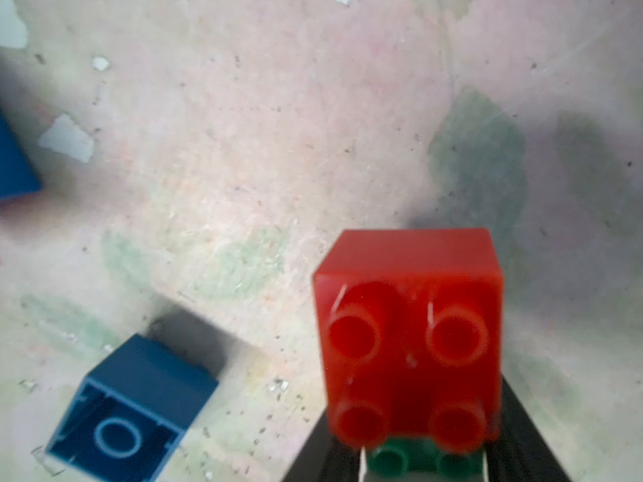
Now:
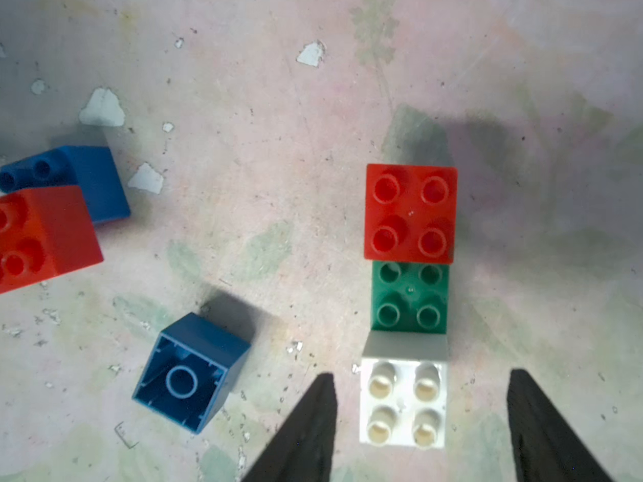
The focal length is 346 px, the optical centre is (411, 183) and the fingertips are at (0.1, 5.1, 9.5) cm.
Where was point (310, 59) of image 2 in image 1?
out of view
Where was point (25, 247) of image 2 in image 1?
out of view
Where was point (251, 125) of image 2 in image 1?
[235, 82]
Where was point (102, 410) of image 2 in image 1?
[12, 430]
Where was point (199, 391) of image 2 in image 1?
[143, 453]
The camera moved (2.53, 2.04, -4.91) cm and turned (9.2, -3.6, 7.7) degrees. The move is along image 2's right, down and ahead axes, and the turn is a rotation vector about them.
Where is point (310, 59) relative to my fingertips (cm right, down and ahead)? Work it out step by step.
In image 1: out of view, so can't triangulate
Depth: about 15.5 cm
Right of the camera: about -4.5 cm
Down from the camera: about -5.2 cm
From the fingertips = (right, down, depth) - fingertips = (-4.5, -5.2, 15.5) - (0.1, 5.1, 9.5) = (-4.6, -10.3, 6.0) cm
Between the fingers? no
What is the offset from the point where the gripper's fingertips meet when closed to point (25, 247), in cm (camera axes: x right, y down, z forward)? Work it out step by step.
In image 1: out of view, so can't triangulate
Depth: about 11.8 cm
Right of the camera: about -13.2 cm
Down from the camera: about 2.0 cm
From the fingertips = (right, down, depth) - fingertips = (-13.2, 2.0, 11.8) - (0.1, 5.1, 9.5) = (-13.3, -3.1, 2.3) cm
Between the fingers? no
